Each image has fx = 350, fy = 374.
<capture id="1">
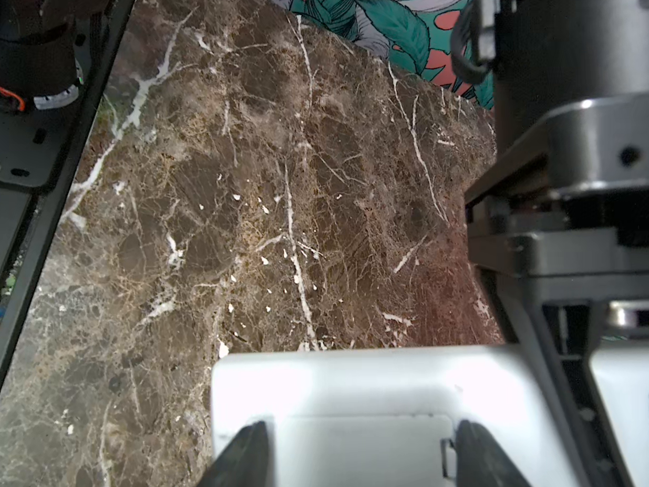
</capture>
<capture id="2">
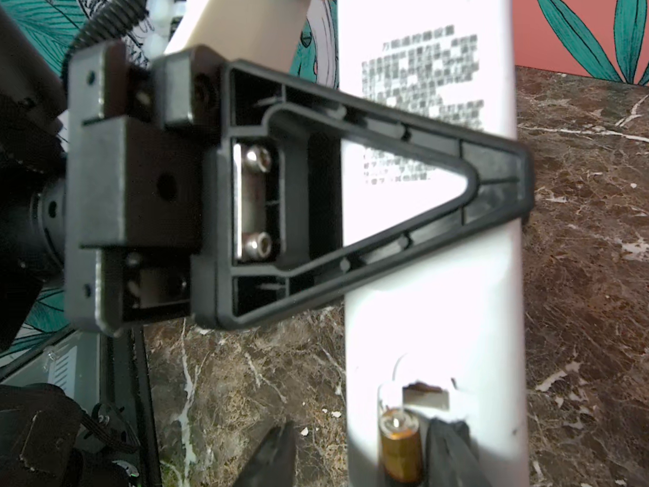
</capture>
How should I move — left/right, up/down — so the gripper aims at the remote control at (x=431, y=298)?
Slide 2 centimeters to the right and 3 centimeters up.
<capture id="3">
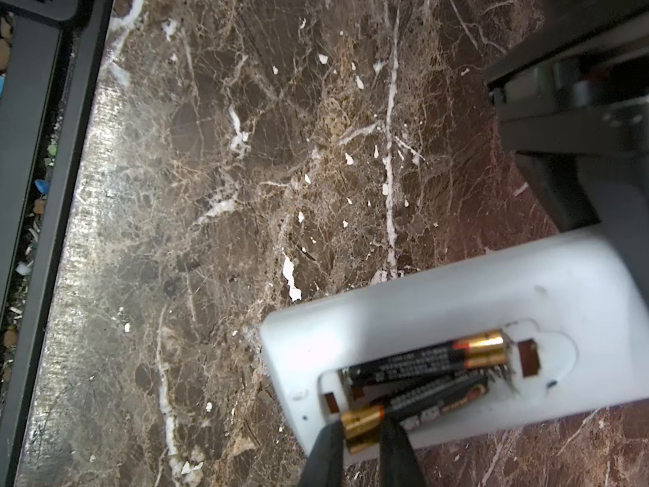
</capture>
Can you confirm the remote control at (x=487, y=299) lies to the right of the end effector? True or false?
True.
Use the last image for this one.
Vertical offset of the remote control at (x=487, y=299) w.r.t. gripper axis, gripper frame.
3 centimeters up.
